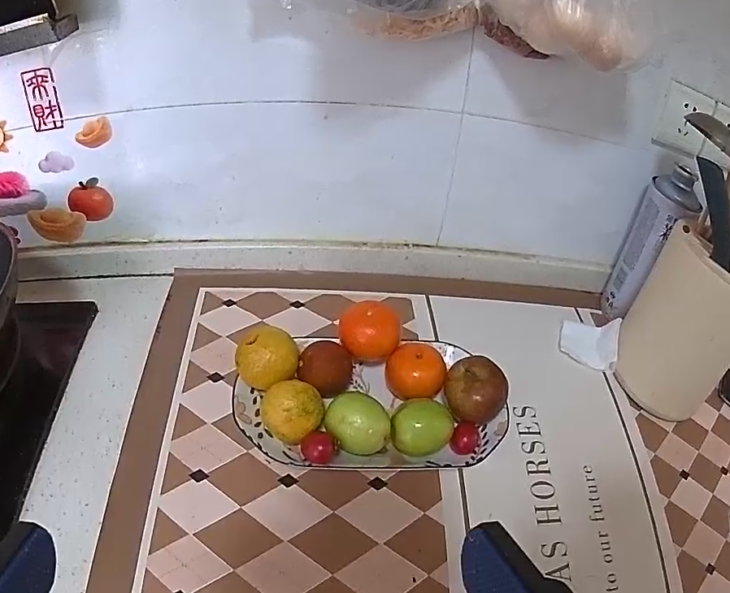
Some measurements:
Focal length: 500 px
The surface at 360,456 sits 44.5cm from the camera.
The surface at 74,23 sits 37.9cm from the camera.
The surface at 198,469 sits 43.0cm from the camera.
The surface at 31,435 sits 42.0cm from the camera.
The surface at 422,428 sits 43.7cm from the camera.
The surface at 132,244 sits 61.3cm from the camera.
